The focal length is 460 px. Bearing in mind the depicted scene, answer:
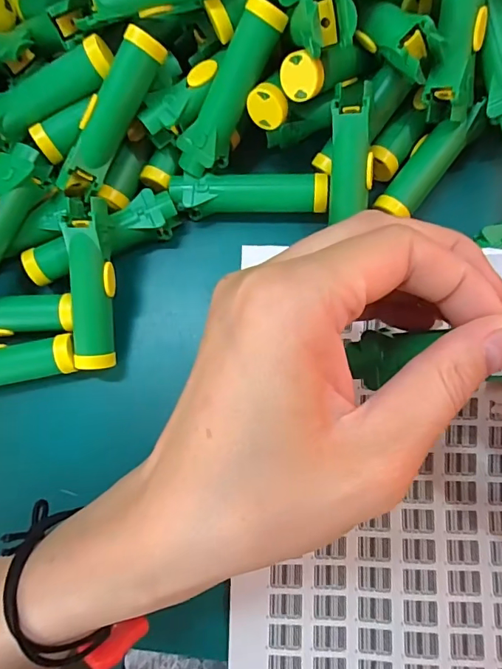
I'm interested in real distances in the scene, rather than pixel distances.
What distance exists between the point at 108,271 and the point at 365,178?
0.429 feet

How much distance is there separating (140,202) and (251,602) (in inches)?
7.85

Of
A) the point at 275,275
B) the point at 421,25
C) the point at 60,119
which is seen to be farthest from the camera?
the point at 60,119

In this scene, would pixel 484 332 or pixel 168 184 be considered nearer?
pixel 484 332

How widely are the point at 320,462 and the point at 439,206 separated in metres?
0.191

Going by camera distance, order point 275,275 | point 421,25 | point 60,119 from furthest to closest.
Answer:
point 60,119, point 421,25, point 275,275

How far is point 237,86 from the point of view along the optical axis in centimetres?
21.7

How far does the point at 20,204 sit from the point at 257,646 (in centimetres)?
23.6

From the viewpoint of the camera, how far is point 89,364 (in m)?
0.225

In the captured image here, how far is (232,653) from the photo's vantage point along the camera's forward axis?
20.7 centimetres

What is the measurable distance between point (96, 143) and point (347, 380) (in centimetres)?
17.2

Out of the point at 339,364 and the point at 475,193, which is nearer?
the point at 339,364

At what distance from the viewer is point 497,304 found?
0.136 m

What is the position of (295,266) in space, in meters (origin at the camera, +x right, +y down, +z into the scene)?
(0.012, -0.018, 0.119)

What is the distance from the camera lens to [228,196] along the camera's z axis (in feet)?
0.777

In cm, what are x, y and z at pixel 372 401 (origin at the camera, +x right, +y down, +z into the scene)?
(3.3, 1.8, 12.5)

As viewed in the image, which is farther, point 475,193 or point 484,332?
point 475,193

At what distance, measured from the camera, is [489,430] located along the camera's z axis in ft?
0.690

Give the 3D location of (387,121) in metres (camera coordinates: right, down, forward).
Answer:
(0.069, -0.108, 0.231)

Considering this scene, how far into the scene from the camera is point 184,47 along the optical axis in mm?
235

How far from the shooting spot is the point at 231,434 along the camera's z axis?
0.377 feet

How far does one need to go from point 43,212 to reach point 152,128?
7.1 cm

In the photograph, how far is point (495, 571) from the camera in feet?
0.669
